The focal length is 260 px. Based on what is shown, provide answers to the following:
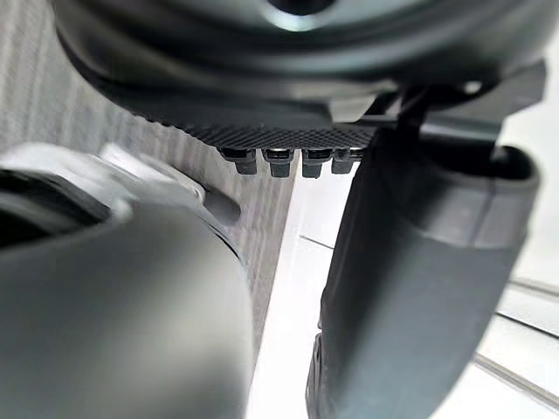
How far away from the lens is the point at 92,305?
11.0cm

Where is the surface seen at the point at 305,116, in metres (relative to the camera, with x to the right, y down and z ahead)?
(0.003, -0.023, 0.056)

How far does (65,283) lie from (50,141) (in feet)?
1.85

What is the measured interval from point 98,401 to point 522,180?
143 mm

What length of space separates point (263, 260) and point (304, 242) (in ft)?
0.39

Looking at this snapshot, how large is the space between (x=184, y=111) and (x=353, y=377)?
0.07 meters

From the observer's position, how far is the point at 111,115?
520mm

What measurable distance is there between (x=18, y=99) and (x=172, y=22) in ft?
2.24

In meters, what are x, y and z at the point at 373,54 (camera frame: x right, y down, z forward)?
(0.013, -0.027, 0.042)

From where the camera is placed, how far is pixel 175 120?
0.215ft

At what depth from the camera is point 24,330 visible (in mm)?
86

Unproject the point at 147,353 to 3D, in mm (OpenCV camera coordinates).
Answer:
(-66, 60, 117)

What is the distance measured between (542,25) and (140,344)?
6.24 inches

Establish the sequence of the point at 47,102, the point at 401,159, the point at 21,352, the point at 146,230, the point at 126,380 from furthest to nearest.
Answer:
the point at 47,102, the point at 146,230, the point at 126,380, the point at 21,352, the point at 401,159

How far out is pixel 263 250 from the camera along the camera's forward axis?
2.183 ft

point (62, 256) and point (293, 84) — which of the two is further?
point (62, 256)

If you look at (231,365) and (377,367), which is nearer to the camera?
(377,367)

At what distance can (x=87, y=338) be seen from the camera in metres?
0.10

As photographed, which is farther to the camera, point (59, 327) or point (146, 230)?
point (146, 230)

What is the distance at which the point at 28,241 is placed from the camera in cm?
12.4

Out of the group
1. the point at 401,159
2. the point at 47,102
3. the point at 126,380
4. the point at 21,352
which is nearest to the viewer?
the point at 401,159

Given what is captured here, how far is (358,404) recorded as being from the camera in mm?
62

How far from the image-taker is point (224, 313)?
0.431 feet
